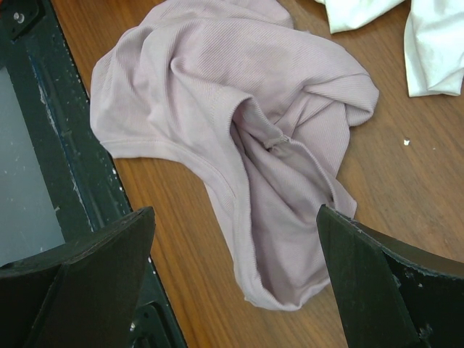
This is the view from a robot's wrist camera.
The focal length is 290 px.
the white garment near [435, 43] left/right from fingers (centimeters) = 14.6 to the right
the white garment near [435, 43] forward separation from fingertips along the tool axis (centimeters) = 12.6
